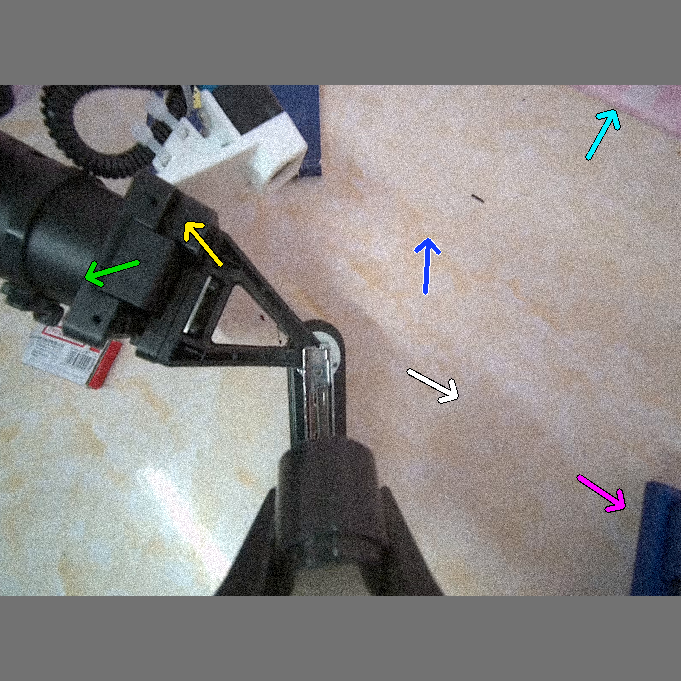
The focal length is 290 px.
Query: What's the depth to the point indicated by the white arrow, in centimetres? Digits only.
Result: 21.8
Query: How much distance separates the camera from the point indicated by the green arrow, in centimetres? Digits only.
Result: 9.6
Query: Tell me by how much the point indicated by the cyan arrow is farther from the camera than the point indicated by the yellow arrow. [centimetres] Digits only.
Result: 18.5
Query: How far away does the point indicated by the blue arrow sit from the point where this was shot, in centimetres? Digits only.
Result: 25.9
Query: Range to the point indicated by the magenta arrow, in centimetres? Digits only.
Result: 19.6
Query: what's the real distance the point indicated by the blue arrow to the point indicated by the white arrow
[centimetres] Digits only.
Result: 12.9
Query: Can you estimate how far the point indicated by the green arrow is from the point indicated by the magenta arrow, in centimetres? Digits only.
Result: 31.5
